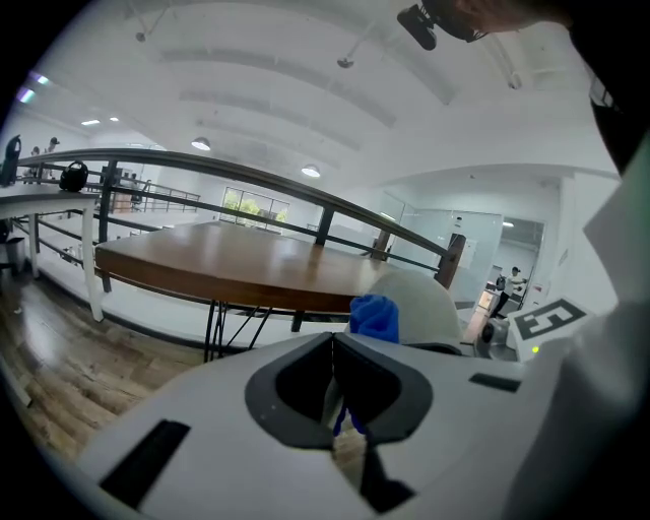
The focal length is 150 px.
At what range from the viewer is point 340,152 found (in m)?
4.23

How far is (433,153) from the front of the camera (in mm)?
1805

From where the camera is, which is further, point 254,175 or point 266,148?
point 266,148

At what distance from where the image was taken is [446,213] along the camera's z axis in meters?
3.32

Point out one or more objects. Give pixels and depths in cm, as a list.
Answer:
- wooden table (235,267): 18.3 cm

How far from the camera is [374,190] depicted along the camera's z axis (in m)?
3.64

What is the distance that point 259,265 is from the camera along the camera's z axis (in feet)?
0.73

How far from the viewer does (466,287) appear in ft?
8.57

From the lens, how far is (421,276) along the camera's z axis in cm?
23.8

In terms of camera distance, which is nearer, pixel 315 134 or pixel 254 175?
pixel 254 175

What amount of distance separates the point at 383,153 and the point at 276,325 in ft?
12.61

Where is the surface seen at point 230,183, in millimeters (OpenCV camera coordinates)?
(-4353, -3397, 5732)

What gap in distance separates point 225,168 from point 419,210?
4875mm

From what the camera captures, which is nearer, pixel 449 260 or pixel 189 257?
pixel 189 257

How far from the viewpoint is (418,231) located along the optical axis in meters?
4.03

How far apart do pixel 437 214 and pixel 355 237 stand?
2765 mm

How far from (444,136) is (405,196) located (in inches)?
96.49

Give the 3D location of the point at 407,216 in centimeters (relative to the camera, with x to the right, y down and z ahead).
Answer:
(239.9, -129.1, 423.4)
